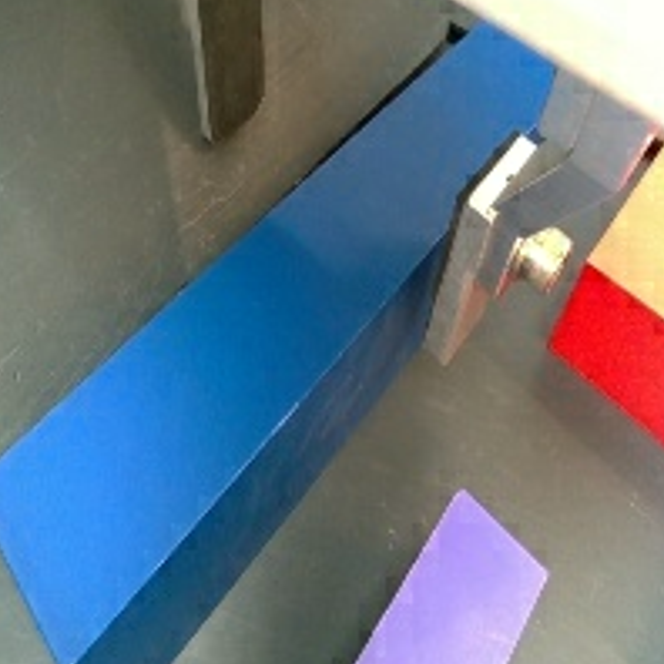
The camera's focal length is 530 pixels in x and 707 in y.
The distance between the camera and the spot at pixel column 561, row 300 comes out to 178 millimetres.
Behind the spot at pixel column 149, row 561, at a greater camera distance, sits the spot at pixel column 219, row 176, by 73 millimetres.
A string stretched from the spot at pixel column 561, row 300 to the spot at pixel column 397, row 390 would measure 63 millimetres.
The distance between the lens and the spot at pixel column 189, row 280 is 161 millimetres.
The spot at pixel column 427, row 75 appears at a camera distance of 171 millimetres.
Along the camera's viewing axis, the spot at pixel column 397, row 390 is 158 millimetres out.
